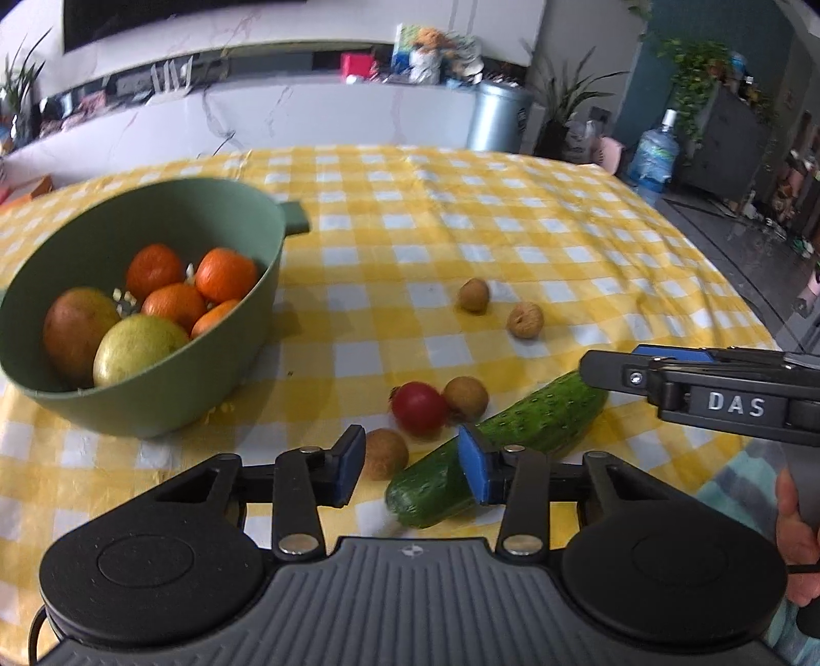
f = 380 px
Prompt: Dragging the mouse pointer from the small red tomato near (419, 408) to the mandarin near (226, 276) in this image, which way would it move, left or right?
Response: left

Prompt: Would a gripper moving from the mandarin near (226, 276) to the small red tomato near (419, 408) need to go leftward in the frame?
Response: no

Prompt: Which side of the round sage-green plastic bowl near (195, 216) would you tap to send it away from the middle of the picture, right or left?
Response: right

